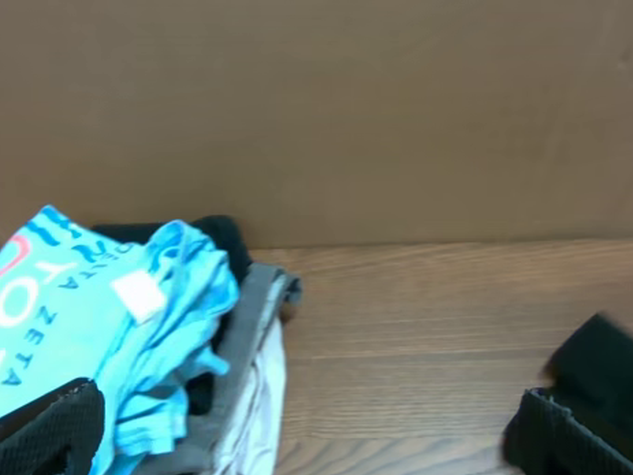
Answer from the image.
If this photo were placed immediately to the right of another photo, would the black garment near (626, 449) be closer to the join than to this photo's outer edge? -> no
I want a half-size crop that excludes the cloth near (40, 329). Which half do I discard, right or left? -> left
